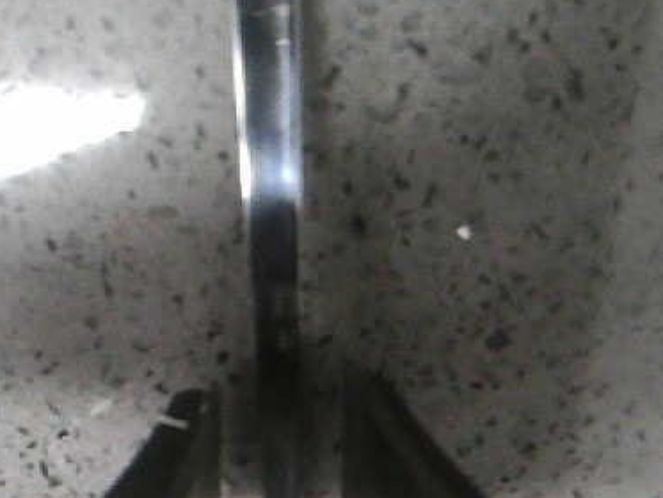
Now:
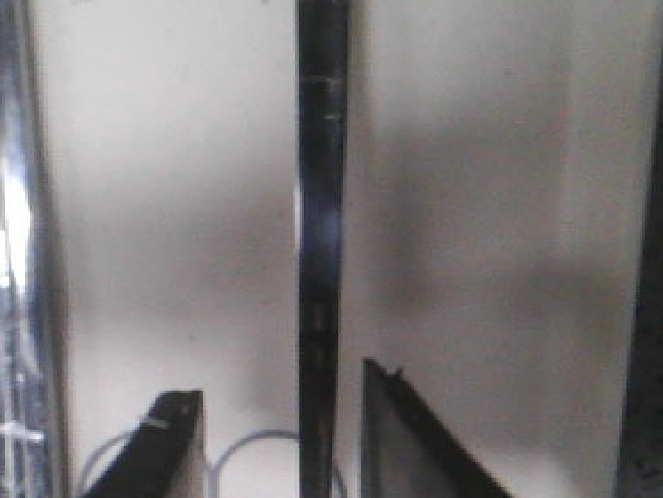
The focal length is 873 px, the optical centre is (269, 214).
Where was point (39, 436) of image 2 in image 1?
out of view
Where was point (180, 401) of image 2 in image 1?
on the gripper
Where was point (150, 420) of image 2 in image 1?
on the gripper
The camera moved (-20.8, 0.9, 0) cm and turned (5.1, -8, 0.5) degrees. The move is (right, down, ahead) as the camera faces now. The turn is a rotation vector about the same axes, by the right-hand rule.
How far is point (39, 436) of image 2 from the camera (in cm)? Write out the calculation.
In image 1: out of view, so can't triangulate
Estimated depth ~ 15.2 cm
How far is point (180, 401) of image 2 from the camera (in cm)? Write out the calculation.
In image 1: it moves with the camera, so can't triangulate
Estimated depth ~ 10.9 cm
